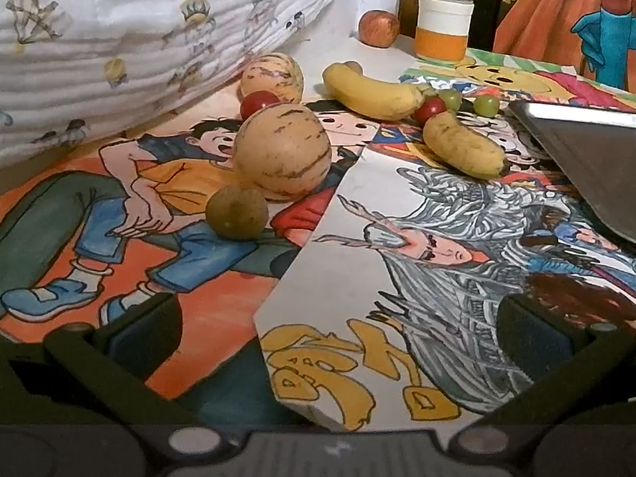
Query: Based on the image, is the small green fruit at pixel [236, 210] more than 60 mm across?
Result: no
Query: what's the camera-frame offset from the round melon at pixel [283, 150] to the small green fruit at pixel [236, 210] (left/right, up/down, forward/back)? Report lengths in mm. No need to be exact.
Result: left 18, then down 28, then back 26
